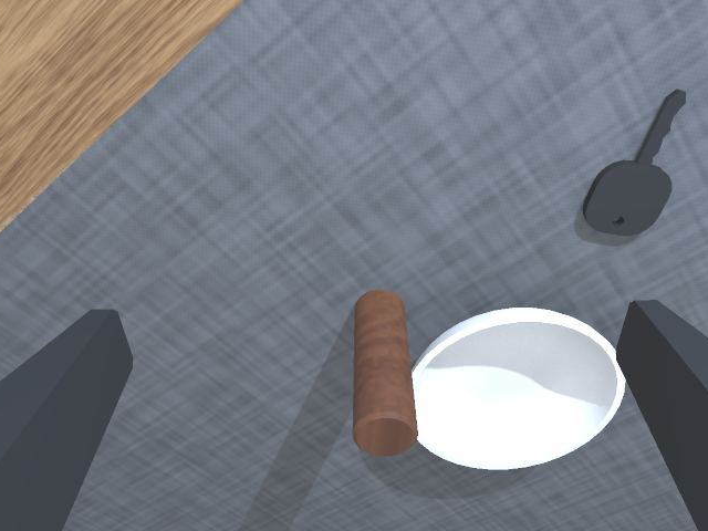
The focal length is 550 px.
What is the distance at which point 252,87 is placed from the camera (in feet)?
0.56

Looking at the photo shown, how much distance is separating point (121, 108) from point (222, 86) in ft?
3.13

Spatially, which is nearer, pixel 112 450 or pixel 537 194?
pixel 537 194

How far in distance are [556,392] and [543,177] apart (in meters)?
0.10

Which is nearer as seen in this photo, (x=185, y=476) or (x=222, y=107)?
(x=222, y=107)

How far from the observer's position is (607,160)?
183 mm

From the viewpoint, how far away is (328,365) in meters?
0.23

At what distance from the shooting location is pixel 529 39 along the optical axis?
6.37 inches

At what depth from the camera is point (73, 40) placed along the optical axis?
3.114 feet

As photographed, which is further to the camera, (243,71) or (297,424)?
(297,424)

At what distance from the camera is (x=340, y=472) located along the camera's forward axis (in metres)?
0.28

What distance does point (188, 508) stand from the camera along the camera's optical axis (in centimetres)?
29.3

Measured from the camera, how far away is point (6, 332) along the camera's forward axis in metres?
0.23

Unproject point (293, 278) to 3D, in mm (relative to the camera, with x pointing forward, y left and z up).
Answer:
(210, 23, -5)

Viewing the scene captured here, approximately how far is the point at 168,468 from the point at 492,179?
0.686 feet

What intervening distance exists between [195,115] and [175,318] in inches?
3.35

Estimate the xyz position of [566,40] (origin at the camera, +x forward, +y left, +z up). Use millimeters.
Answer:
(162, -63, 67)
